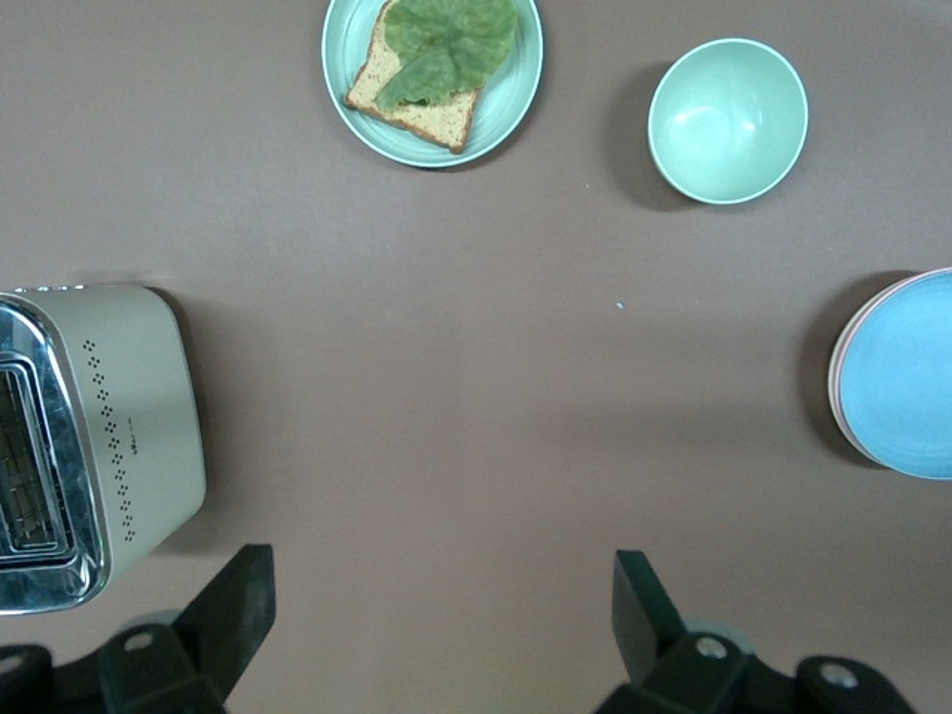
> Determine the left-right offset of the toaster from the fingertips. A rough figure will do.
29 cm to the left
> Robot self-check: advance 20 cm in gripper direction; still short of the toaster? (Y/N)
Y
